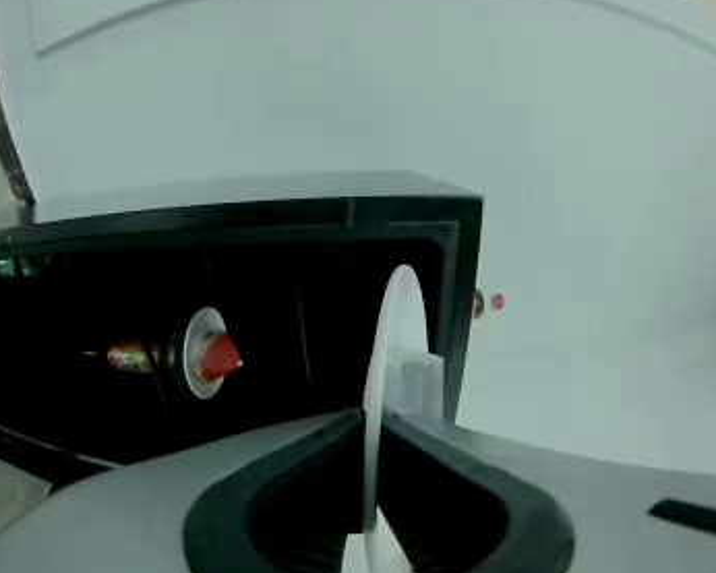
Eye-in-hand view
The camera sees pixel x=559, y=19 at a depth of 15in.
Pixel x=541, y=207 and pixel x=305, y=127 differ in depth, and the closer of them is pixel x=305, y=127.
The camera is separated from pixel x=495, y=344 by 32in.
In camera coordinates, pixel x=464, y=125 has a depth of 20in.
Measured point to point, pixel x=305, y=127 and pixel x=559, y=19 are 20in apart.
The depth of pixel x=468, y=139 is 20in.
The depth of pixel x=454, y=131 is 20in.
